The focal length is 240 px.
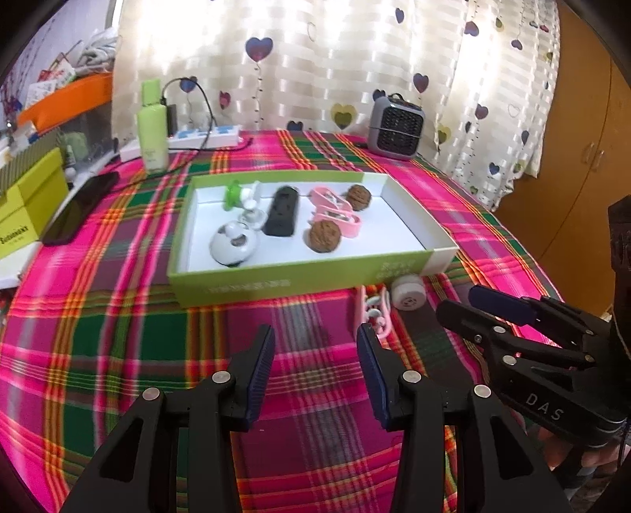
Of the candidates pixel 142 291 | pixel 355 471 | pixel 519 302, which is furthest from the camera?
pixel 142 291

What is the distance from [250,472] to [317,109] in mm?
670

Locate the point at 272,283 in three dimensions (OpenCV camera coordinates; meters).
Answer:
(-0.029, 0.010, 0.161)

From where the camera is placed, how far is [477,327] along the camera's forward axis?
11.3 centimetres

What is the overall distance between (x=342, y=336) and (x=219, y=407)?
11.0 cm

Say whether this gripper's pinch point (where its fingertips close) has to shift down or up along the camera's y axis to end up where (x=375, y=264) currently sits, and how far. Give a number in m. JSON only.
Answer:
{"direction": "up", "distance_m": 0.038}

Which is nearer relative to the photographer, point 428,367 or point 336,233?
point 428,367

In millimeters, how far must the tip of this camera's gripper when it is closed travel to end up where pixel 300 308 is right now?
44

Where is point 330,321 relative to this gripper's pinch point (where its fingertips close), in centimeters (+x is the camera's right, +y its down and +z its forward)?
(1.1, 0.3, 3.9)

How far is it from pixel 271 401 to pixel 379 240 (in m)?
0.183

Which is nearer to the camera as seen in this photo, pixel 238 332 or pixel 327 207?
pixel 238 332

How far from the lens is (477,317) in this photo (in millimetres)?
116

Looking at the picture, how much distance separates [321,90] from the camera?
488 mm

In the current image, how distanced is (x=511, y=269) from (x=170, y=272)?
0.378m

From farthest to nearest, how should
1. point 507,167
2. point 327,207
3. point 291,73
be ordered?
point 507,167 > point 291,73 > point 327,207

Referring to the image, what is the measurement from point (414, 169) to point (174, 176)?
0.439m

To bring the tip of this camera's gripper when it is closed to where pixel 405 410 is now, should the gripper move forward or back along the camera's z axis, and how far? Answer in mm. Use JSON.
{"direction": "back", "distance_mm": 67}

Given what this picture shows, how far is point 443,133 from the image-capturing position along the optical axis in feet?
2.000

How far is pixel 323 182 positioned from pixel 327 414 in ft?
0.783

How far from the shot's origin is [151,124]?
0.802 ft

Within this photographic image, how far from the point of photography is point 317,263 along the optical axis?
15.9 centimetres

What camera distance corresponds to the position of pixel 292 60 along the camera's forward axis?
1.310 ft

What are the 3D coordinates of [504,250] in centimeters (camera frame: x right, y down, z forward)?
(28.2, -2.7, 28.2)

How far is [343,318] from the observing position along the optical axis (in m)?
0.173

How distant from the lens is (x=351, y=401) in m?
0.130

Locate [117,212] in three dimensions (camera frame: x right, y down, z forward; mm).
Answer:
(-245, -69, 222)

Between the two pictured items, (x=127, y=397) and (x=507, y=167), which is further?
(x=507, y=167)
